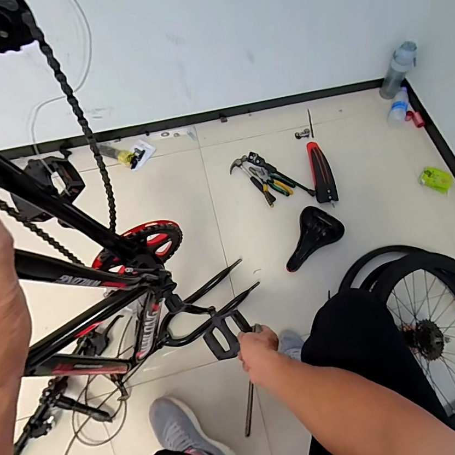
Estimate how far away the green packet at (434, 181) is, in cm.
117.0
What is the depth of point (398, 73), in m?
1.16
